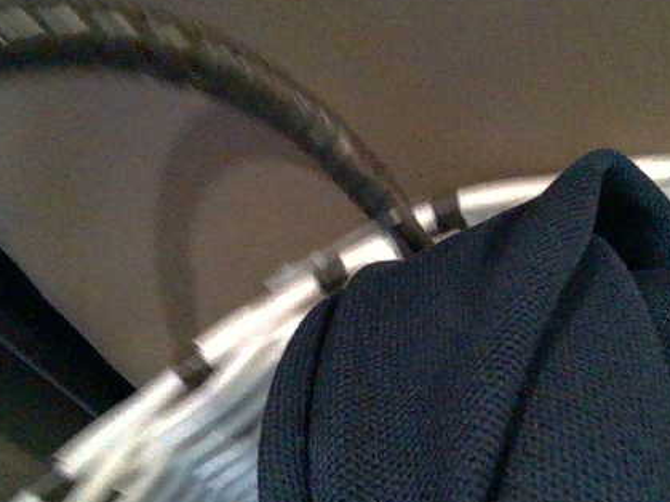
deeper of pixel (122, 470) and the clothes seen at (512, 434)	Pixel (122, 470)
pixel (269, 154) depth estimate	172mm
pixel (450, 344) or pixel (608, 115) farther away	Pixel (608, 115)
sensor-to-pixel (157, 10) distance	140mm
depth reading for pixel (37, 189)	184mm
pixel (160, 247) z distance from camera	201mm
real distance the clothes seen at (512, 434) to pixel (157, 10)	117mm
